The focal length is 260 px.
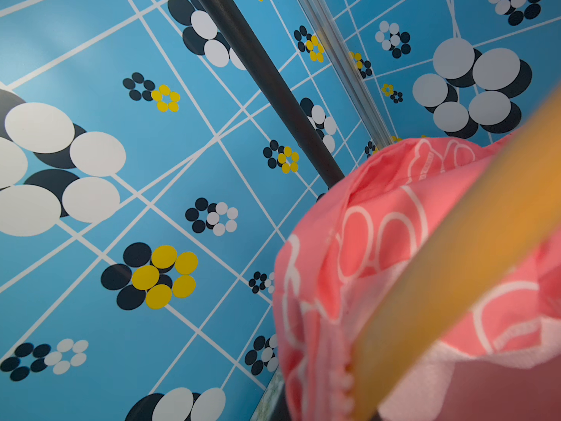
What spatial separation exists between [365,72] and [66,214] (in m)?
0.64

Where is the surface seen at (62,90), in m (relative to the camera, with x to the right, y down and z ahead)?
(-0.268, -0.141, 0.361)

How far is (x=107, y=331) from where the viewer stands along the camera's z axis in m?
0.40

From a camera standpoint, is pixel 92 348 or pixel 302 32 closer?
pixel 92 348

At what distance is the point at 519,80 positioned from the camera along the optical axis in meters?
0.42

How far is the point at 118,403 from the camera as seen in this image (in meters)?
0.41

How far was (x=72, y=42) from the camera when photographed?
36.2 centimetres

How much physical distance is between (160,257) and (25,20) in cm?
30.9

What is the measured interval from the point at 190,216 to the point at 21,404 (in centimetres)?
27.1

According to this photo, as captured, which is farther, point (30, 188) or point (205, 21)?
point (205, 21)

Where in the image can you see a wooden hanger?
(496, 240)

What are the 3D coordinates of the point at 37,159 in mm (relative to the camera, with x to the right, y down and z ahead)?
(-286, -58, 354)

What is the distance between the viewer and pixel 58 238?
1.210 feet

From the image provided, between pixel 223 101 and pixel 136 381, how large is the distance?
43.5 cm

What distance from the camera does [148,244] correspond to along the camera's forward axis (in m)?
0.42

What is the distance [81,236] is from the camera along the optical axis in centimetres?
38.0

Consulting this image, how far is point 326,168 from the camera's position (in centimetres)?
27.4
